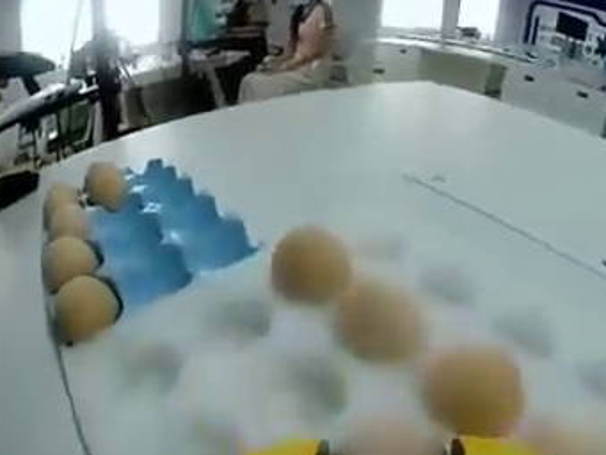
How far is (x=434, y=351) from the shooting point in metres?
0.148

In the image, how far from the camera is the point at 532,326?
0.175 m

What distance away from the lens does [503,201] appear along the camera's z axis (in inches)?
13.51

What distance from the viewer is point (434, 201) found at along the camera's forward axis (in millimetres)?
344

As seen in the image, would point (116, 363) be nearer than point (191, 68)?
Yes

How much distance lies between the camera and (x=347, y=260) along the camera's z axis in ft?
0.634

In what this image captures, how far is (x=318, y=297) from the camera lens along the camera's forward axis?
184 millimetres

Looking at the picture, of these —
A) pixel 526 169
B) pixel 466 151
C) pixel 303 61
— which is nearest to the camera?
pixel 526 169

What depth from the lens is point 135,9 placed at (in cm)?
348.7

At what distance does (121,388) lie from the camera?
0.486 ft

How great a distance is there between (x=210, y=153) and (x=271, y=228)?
22.5 centimetres

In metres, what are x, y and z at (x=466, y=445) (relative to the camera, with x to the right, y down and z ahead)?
(0.046, 0.065, 0.089)

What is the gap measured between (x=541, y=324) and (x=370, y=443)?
0.141 meters

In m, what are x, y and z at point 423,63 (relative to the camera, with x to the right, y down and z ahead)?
(0.936, -1.406, 2.810)

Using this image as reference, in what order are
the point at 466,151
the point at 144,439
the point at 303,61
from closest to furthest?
the point at 144,439, the point at 466,151, the point at 303,61

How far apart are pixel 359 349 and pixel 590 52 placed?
6.216 meters

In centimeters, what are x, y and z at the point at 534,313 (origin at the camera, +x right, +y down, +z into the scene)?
(13.5, 5.0, 18.6)

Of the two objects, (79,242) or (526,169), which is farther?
(526,169)

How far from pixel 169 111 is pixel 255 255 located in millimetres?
2219

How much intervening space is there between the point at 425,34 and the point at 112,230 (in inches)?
252.82

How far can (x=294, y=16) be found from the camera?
2.172 meters

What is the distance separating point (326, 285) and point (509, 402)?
0.336ft

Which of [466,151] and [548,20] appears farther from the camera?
[548,20]
